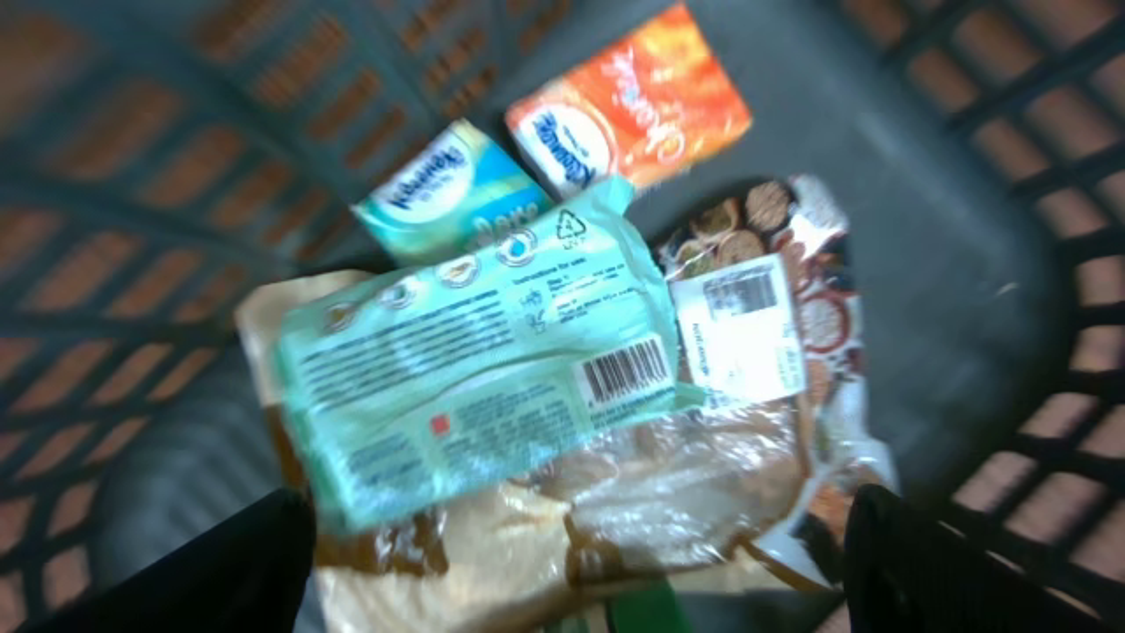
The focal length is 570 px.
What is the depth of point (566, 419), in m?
0.177
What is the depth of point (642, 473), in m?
0.205
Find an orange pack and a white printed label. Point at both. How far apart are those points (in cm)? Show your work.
Orange pack: at (642, 111), depth ≈ 20.5 cm
White printed label: at (732, 301), depth ≈ 19.8 cm
Gap in the image plane ≈ 7.5 cm
Depth gap = 20.5 − 19.8 = 0.7 cm
Straight-line distance = √(gap in the image plane² + depth gap²) = √(7.5² + 0.7²) = 7.5 cm
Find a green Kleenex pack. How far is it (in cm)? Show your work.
Position in the image: (463, 366)
Opposite edges: (294, 438), (666, 285)
Span in pixels = √((666 − 294)² + (438 − 285)²) = 402 px
Real span ≈ 12.6 cm
Distance from the camera = focal length × real span / span in pixels = 570 × 12.6 / 402 = 17.9 cm
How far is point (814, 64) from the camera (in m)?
0.227
